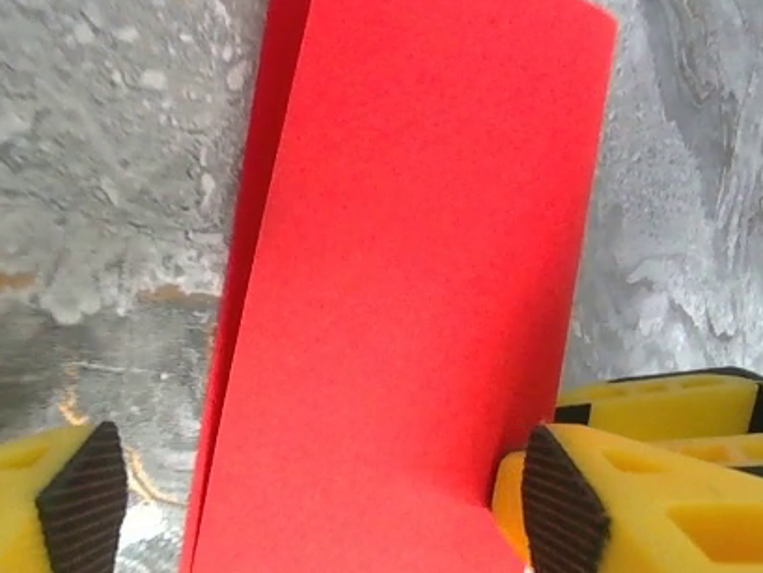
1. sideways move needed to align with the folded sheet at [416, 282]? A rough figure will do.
Right 2 cm
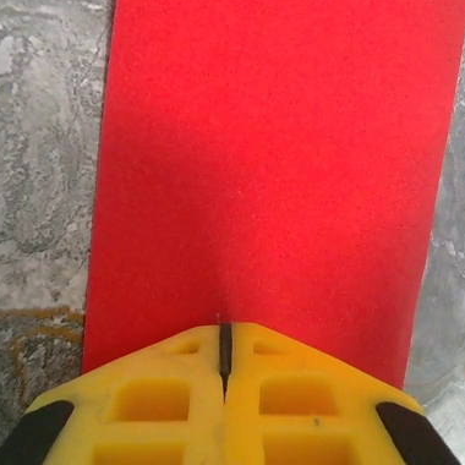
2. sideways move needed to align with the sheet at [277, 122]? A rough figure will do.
Right 1 cm
